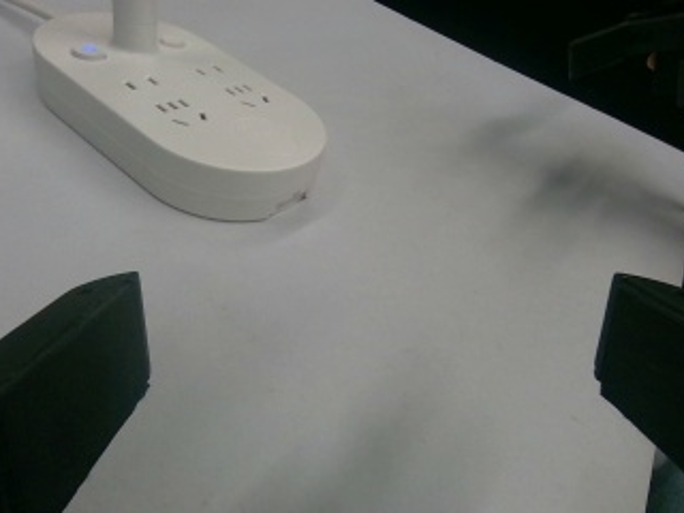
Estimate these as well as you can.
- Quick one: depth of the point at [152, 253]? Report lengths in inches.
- 7.6 inches
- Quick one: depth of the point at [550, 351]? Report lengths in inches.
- 8.6 inches
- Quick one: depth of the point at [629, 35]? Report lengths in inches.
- 11.9 inches
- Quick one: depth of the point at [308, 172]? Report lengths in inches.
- 8.9 inches
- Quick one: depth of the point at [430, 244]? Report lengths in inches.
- 10.0 inches
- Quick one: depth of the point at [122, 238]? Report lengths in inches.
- 7.6 inches
